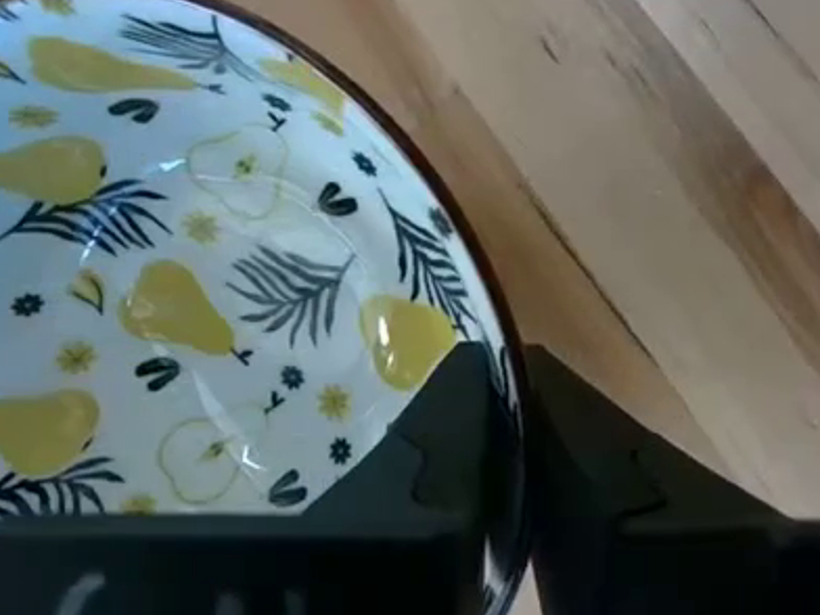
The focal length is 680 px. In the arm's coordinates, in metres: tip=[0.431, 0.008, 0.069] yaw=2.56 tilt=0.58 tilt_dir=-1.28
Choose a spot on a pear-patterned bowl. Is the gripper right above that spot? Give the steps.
Pear-patterned bowl: at (172, 300)
Going straight down, the gripper lands at: (585, 352)
Gap right in the picture ≈ -0.084 m
Gap up in the picture ≈ 0.012 m
Picture right, in the arm's axes = (cos(yaw), sin(yaw)) = (cos(2.56), sin(2.56)) = (-0.836, 0.549)
Picture up, in the arm's axes = (-sin(yaw), cos(yaw)) = (-0.549, -0.836)
Move = gap right × picture right + gap up × picture up = -0.084 × (-0.836, 0.549) + 0.012 × (-0.549, -0.836) = (0.064, -0.056) m
New position = tip + move = (0.431, 0.008) + (0.064, -0.056) = (0.495, -0.048) m
Length of the move = √(0.064² + (-0.056)²) = 0.085 m
Lined up (within 0.02 m)? 0.085 ≥ 0.02, so no
